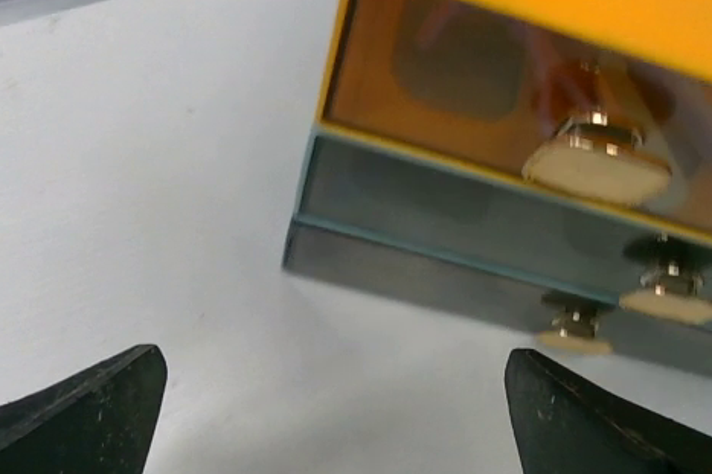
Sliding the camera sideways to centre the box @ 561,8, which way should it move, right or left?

right

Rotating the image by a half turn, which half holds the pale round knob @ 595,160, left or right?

left

